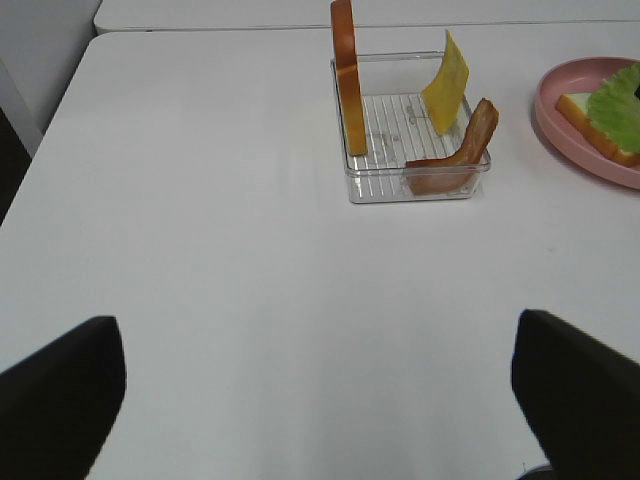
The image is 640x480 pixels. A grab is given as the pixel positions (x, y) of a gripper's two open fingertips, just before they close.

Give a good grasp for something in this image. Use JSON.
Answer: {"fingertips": [[437, 55], [467, 101]]}

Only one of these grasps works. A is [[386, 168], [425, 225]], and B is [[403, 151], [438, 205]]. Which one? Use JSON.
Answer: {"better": "B", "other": "off_balance"}

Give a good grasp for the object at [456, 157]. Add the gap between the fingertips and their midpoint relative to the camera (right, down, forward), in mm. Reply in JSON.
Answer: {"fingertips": [[406, 156], [419, 198]], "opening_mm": 59, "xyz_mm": [94, -41, 486]}

